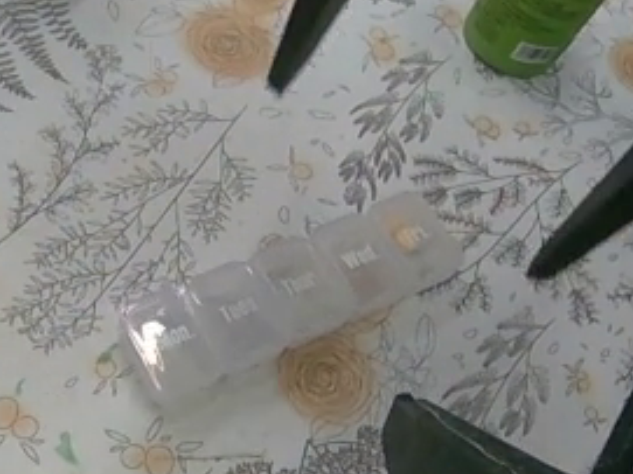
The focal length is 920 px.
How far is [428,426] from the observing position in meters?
0.136

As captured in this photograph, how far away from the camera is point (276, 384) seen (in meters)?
0.363

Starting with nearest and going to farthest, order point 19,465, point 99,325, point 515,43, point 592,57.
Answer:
point 19,465 → point 99,325 → point 515,43 → point 592,57

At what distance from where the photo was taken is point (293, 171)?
16.48 inches

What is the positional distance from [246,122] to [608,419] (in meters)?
0.199

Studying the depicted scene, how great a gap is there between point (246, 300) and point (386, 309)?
0.070 metres

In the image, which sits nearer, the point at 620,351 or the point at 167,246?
the point at 167,246

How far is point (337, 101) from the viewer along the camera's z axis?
0.447 m

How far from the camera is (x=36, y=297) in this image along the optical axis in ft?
1.147

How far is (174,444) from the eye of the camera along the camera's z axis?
0.337m

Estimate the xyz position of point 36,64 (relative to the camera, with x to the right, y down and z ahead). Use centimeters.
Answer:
(-12.6, -7.9, 40.7)

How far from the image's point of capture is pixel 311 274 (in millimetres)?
360

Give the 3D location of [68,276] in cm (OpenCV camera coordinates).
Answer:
(-9.9, 1.6, 35.9)

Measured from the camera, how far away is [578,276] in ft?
1.429

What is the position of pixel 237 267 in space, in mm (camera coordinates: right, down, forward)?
(-31, 12, 359)

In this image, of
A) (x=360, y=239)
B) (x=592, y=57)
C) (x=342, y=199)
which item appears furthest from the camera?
(x=592, y=57)

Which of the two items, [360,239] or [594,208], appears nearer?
[594,208]

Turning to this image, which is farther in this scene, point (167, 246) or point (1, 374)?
point (167, 246)

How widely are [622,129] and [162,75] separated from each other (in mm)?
228

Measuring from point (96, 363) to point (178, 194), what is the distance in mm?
87

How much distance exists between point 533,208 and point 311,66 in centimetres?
12.2

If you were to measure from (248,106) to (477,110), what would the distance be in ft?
0.373

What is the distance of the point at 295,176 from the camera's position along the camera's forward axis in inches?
16.44
